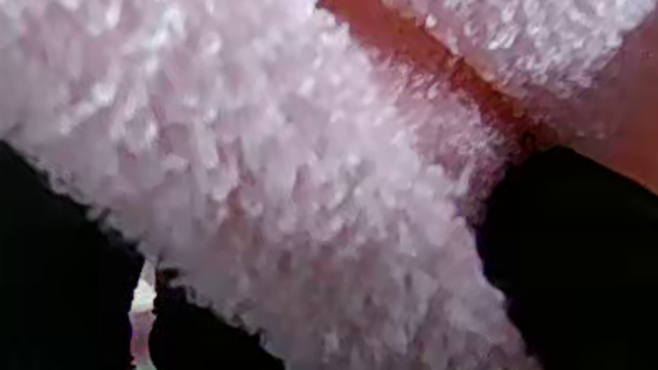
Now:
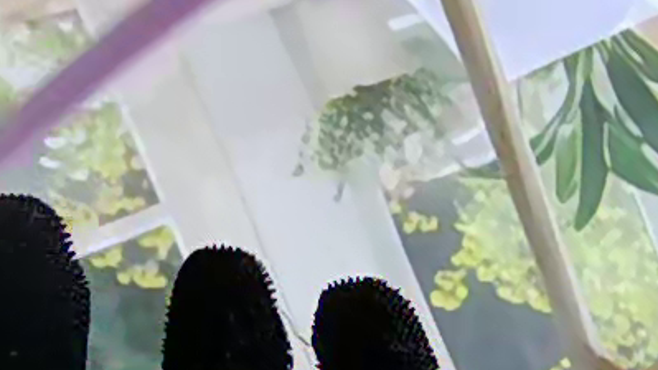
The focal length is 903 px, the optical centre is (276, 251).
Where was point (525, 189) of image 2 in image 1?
hidden
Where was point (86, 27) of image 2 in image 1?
out of view
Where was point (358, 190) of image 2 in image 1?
hidden
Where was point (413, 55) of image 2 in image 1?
out of view
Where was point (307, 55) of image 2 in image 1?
hidden
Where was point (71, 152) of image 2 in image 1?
out of view
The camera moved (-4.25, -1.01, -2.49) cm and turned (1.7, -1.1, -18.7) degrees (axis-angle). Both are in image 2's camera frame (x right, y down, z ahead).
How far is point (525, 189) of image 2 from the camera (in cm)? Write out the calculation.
In image 1: hidden, so can't triangulate
Depth: about 41.3 cm
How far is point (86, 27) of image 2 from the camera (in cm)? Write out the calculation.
In image 1: out of view, so can't triangulate
Depth: about 53.6 cm
